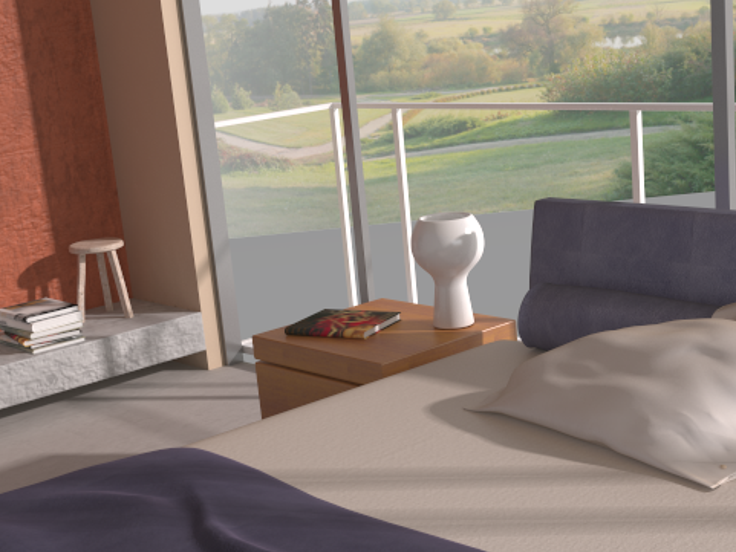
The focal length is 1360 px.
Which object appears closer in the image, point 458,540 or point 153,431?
point 458,540

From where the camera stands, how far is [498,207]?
23.2 metres

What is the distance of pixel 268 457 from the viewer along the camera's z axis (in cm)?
314

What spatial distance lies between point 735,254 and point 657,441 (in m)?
0.80

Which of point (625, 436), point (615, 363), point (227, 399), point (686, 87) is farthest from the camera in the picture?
point (686, 87)

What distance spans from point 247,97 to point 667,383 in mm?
20153

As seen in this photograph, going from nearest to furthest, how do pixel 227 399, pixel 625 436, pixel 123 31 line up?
1. pixel 625 436
2. pixel 227 399
3. pixel 123 31

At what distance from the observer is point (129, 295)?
21.2 ft

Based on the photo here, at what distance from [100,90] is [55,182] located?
474 millimetres

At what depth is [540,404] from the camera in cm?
313

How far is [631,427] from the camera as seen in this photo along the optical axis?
9.53 ft

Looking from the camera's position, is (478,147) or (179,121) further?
(478,147)

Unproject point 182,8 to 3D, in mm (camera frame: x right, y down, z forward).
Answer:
(-782, -1127, 5821)

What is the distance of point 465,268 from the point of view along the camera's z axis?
4.11 metres

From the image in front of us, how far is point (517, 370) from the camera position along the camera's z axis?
3.33 metres

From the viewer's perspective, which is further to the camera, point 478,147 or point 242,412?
point 478,147

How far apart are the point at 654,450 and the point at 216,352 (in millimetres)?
3537

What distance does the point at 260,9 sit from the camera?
22397 mm

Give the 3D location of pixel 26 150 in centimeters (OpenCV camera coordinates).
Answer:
(-151, -55, 606)

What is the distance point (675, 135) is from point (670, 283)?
20015 millimetres

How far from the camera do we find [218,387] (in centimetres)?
582

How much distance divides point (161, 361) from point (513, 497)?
3.40 meters

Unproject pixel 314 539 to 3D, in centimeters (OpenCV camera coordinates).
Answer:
(-10, 50, 256)
